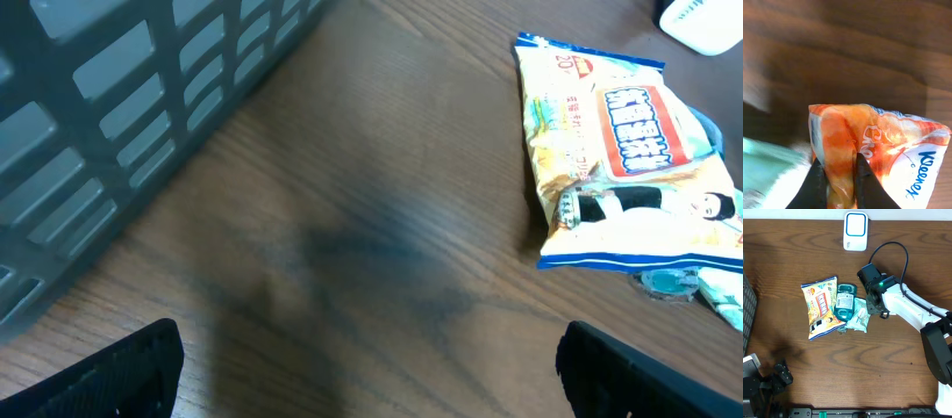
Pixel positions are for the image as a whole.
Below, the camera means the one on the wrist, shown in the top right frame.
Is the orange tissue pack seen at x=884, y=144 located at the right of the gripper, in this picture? yes
